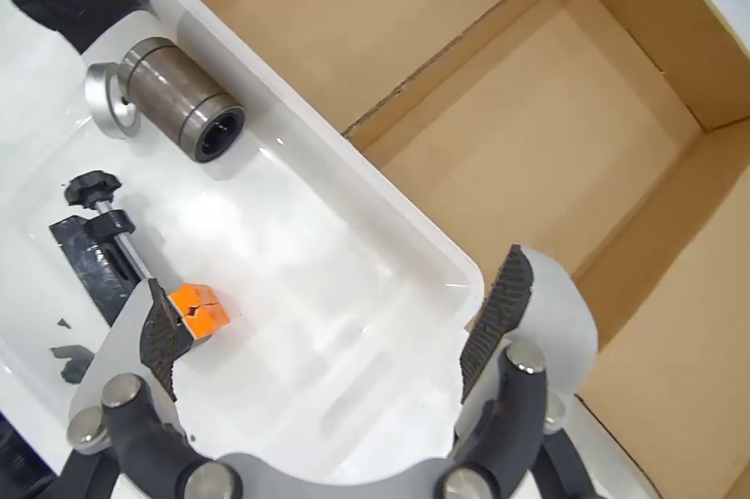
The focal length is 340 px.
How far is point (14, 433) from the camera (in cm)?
56.8
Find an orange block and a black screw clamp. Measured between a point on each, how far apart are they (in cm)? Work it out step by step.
Orange block: at (199, 311), depth ≈ 20.7 cm
Black screw clamp: at (99, 251), depth ≈ 20.5 cm
Difference in the image plane ≈ 7.0 cm
Depth difference = 20.7 - 20.5 = 0.2 cm
Distance = √(difference in the image plane² + depth difference²) = √(7.0² + 0.2²) = 7.0 cm
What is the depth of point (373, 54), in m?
0.277
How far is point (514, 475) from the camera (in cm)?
6.3
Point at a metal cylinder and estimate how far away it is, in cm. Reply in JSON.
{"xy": [181, 98], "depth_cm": 21.4}
